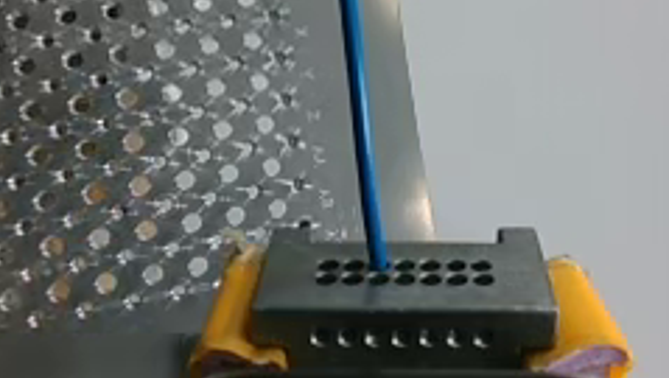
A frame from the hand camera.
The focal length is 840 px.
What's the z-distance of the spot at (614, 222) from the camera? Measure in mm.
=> Around 1109mm.
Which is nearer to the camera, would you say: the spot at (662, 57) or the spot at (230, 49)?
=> The spot at (230, 49).
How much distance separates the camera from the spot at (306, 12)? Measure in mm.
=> Around 399mm.
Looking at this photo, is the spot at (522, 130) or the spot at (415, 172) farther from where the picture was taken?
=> The spot at (522, 130).
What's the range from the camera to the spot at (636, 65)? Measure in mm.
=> Around 1120mm.
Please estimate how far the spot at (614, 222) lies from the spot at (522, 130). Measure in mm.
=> Around 178mm.
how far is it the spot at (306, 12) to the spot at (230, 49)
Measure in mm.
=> Around 40mm.
